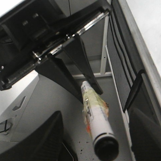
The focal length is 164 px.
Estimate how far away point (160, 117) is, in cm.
28.5
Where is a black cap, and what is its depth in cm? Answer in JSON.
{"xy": [105, 147], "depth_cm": 8.4}
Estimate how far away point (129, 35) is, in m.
0.420
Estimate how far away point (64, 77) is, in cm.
17.5
